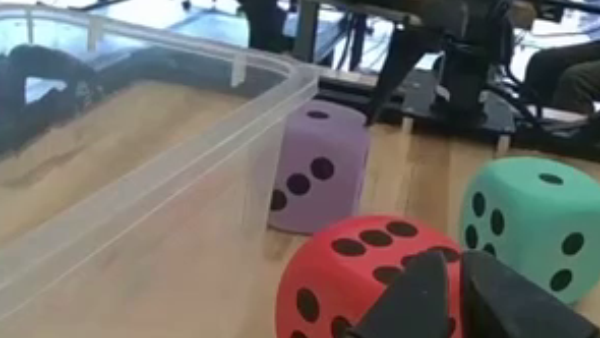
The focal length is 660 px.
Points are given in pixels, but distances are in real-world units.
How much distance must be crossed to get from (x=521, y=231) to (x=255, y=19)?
9.35 inches

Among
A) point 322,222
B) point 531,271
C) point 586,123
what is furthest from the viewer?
point 586,123

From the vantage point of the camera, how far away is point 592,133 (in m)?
0.701

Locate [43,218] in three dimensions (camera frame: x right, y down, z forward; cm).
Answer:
(-17.1, 3.4, 47.5)

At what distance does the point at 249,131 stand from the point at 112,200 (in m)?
0.086

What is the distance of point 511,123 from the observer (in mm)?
707

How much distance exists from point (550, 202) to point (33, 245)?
32.0cm

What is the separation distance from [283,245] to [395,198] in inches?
5.23

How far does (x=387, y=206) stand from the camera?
0.545 meters

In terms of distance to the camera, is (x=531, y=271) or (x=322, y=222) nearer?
(x=531, y=271)

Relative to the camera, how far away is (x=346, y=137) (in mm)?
449

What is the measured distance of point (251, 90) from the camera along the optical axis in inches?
14.21

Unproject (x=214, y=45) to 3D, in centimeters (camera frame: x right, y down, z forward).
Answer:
(-4.4, -6.6, 36.2)

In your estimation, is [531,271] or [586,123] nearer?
[531,271]

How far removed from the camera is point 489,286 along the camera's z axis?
8.7cm

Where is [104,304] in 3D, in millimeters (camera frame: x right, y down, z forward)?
(-66, 47, 241)

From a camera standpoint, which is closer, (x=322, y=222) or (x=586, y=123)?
(x=322, y=222)

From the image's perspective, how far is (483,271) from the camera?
0.093m

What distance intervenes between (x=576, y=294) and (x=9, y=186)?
1.350ft

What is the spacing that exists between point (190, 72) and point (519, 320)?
32.0 cm

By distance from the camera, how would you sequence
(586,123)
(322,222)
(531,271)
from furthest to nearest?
(586,123) → (322,222) → (531,271)

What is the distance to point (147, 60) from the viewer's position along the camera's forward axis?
0.387 m

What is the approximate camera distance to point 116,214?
184 millimetres
